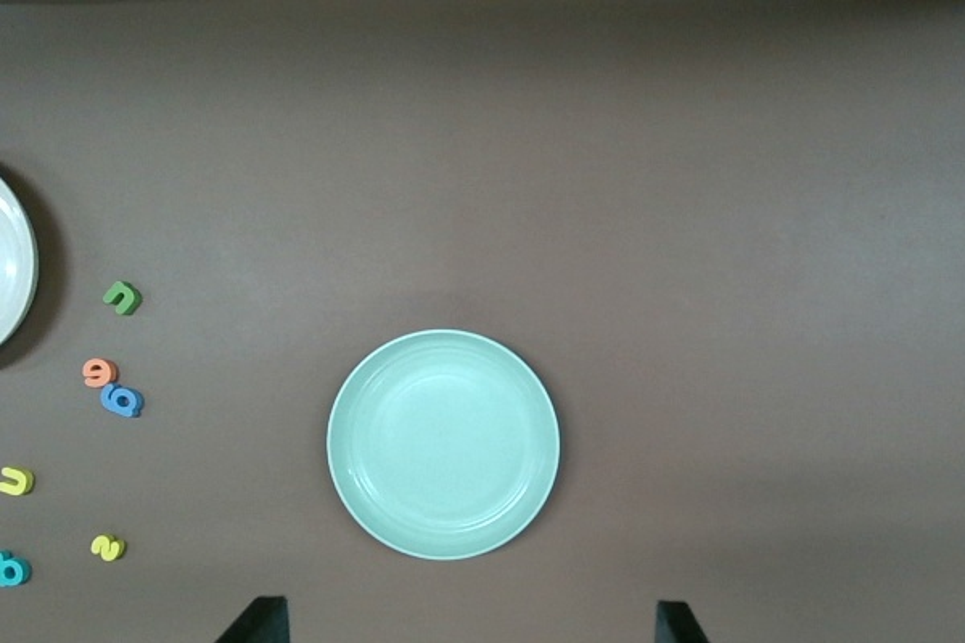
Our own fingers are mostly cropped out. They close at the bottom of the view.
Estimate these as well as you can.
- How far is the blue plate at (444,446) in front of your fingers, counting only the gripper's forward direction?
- 38.8cm
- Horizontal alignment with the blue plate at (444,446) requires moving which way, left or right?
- Left
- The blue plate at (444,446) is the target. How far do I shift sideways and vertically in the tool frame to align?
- 5.1cm left; 3.6cm down
